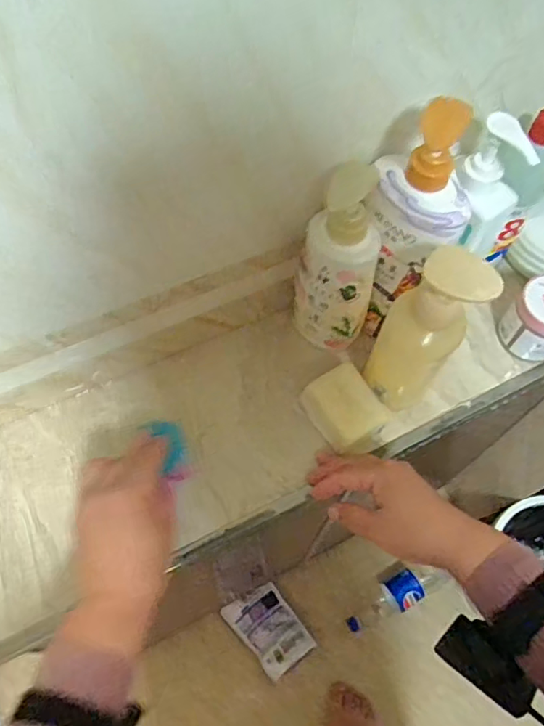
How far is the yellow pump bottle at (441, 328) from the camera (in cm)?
48.2
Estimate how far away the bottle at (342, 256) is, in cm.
52.4
